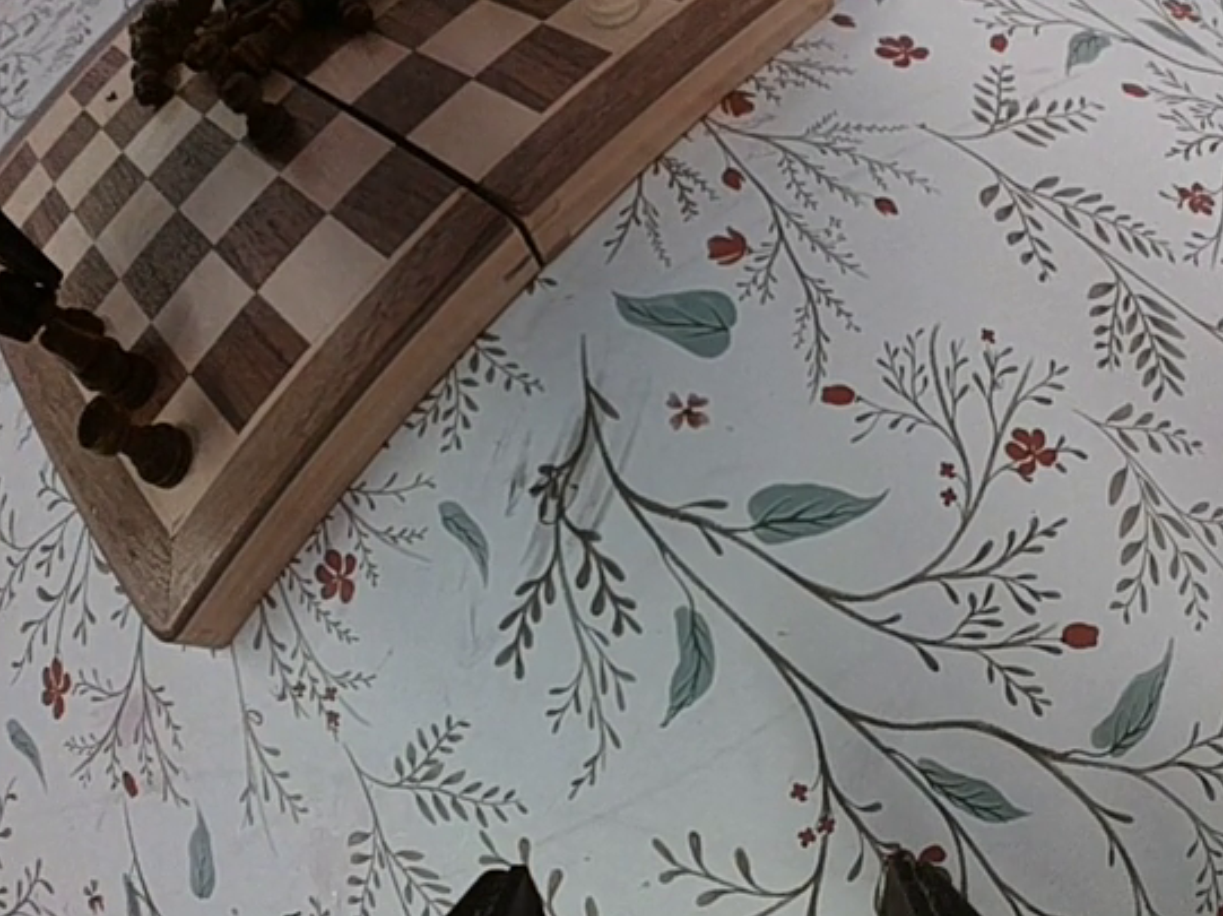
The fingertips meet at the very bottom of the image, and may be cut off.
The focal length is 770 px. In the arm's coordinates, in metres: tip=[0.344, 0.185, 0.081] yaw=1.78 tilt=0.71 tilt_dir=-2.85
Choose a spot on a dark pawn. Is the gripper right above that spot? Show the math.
Dark pawn: at (161, 451)
Going straight down, the gripper lands at: (728, 824)
Gap right in the picture ≈ -0.140 m
Gap up in the picture ≈ 0.087 m
Picture right, in the arm's axes = (cos(yaw), sin(yaw)) = (cos(1.78), sin(1.78)) = (-0.208, 0.978)
Picture up, in the arm's axes = (-sin(yaw), cos(yaw)) = (-0.978, -0.208)
Move = gap right × picture right + gap up × picture up = -0.140 × (-0.208, 0.978) + 0.087 × (-0.978, -0.208) = (-0.056, -0.155) m
New position = tip + move = (0.344, 0.185) + (-0.056, -0.155) = (0.288, 0.030) m
Distance to move = √((-0.056)² + (-0.155)²) = 0.165 m
Lined up (within 0.02 m)? 0.165 ≥ 0.02, so no
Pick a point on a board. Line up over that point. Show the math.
Board: at (301, 286)
Going straight down, the gripper lands at: (728, 824)
Gap right in the picture ≈ -0.108 m
Gap up in the picture ≈ 0.134 m
Picture right, in the arm's axes = (cos(yaw), sin(yaw)) = (cos(1.78), sin(1.78)) = (-0.208, 0.978)
Picture up, in the arm's axes = (-sin(yaw), cos(yaw)) = (-0.978, -0.208)
Move = gap right × picture right + gap up × picture up = -0.108 × (-0.208, 0.978) + 0.134 × (-0.978, -0.208) = (-0.109, -0.133) m
New position = tip + move = (0.344, 0.185) + (-0.109, -0.133) = (0.235, 0.052) m
Distance to move = √((-0.109)² + (-0.133)²) = 0.172 m
Lined up before the move (within 0.02 m)? 0.172 ≥ 0.02, so no
